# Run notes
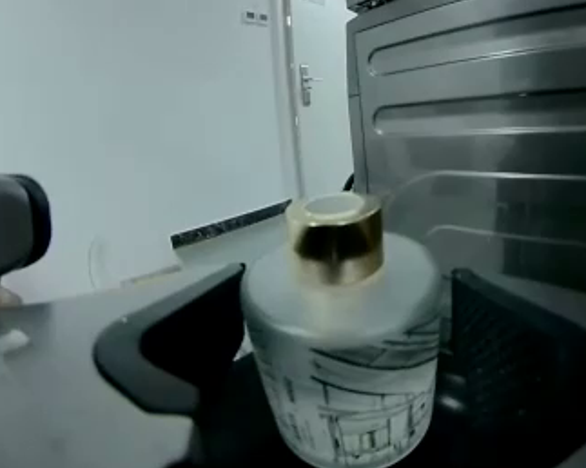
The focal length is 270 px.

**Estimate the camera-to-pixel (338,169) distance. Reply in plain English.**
I'd say 2.36 m.

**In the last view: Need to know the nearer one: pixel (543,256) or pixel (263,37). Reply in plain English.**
Pixel (543,256) is in front.

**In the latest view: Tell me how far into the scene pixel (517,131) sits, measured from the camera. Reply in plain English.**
About 0.23 m.

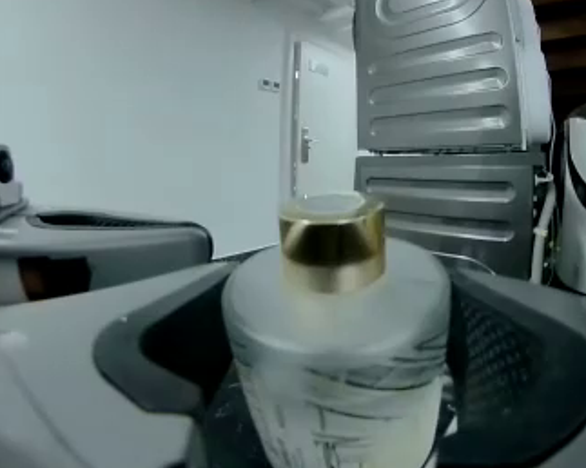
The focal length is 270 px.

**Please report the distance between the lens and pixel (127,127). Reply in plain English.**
Looks like 1.52 m.

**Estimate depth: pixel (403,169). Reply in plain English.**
Roughly 0.67 m from the viewpoint.

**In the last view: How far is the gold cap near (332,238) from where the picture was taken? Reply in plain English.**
Approximately 0.07 m.

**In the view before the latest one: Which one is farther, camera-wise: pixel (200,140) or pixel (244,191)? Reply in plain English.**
Pixel (244,191), it's more distant.

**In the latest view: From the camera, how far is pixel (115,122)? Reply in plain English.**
Maybe 1.46 m.

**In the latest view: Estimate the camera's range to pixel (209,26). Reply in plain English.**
Looks like 1.60 m.

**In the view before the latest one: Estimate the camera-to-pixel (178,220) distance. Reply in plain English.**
Depth: 1.70 m.

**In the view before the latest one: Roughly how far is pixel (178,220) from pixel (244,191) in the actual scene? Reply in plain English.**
My estimate is 0.47 m.

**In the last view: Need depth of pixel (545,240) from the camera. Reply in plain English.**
Around 0.47 m.

